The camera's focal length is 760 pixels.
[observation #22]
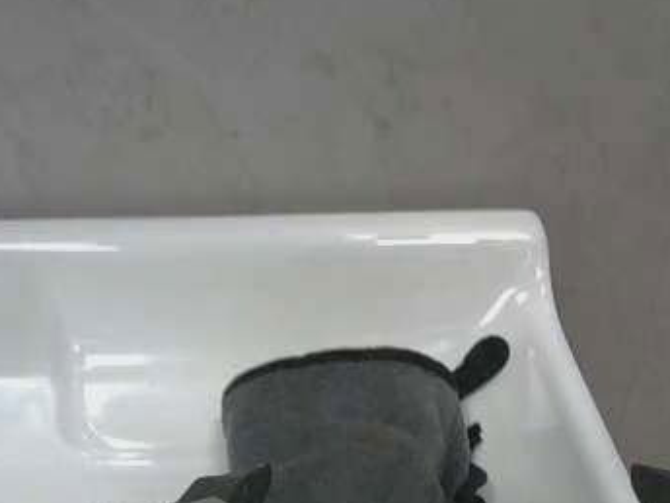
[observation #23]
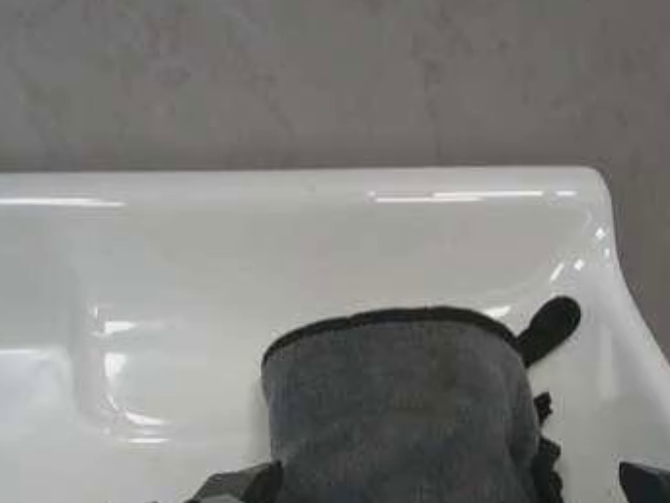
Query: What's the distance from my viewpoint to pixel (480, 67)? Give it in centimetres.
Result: 31.0 cm
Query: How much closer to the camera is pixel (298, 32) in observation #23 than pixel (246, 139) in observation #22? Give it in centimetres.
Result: 4.5 cm
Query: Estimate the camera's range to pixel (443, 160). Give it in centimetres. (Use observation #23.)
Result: 33.4 cm
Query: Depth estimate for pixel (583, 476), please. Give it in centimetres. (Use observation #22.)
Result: 26.0 cm
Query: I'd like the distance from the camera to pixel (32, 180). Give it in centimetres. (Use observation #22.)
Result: 34.7 cm
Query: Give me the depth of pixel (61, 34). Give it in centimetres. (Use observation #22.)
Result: 31.4 cm
